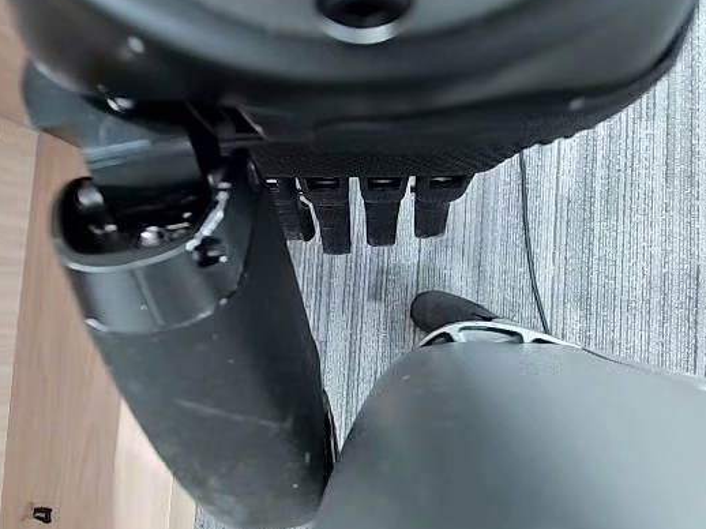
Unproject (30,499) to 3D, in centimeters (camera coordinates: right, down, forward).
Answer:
(-50.5, 36.8, 62.1)

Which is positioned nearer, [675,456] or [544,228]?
[675,456]

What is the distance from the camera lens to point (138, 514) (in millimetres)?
576

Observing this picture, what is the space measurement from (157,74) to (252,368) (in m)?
0.046

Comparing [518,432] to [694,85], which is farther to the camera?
[694,85]

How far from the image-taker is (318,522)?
8.1 cm

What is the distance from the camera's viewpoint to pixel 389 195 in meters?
0.114

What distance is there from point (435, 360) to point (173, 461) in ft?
0.256

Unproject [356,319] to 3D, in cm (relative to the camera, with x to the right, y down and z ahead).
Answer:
(0.4, 8.0, 59.8)

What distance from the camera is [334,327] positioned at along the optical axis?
1.985 feet

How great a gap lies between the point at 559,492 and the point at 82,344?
0.718 m

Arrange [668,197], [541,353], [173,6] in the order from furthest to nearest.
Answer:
1. [668,197]
2. [541,353]
3. [173,6]

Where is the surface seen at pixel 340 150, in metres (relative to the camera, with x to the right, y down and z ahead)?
(-0.002, -0.020, 0.072)

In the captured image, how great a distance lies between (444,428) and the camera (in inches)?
3.53

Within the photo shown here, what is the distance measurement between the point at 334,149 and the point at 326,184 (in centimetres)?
3.4

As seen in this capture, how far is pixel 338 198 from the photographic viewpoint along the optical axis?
114 millimetres

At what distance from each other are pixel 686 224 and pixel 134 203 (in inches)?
24.65

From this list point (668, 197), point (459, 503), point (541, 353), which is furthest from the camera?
point (668, 197)

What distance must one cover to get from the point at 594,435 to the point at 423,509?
41mm

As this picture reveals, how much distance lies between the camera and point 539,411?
93 mm

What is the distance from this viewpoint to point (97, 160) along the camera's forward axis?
0.060 meters

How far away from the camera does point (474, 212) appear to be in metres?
0.573

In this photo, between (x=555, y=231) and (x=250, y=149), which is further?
(x=555, y=231)
